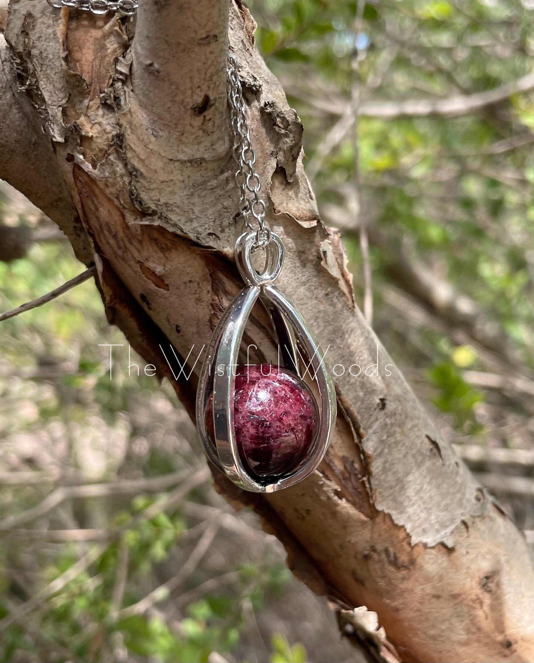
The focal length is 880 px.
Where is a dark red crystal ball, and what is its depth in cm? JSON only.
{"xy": [270, 419], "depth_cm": 12.1}
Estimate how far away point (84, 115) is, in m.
0.109
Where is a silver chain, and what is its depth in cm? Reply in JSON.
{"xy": [237, 121], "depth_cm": 11.3}
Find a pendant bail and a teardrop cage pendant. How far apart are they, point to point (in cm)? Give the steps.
Pendant bail: pixel (269, 259), depth ≈ 12.1 cm
Teardrop cage pendant: pixel (226, 378), depth ≈ 11.6 cm
Offset across the image ≈ 1.7 cm
Depth offset = 12.1 - 11.6 = 0.5 cm
Total distance = √(offset across the image² + depth offset²) = √(1.7² + 0.5²) = 1.8 cm
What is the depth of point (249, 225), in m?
0.117
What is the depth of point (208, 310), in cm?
11.9
